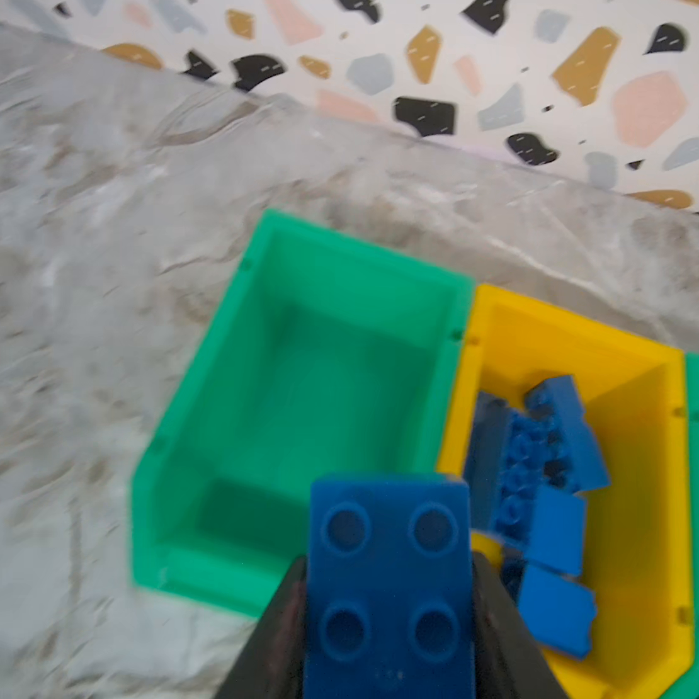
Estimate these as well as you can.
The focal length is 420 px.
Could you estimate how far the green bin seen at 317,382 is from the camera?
About 27.6 centimeters.

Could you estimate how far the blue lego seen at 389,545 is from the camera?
About 8.1 centimeters.

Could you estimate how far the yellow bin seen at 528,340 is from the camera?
About 24.9 centimeters.

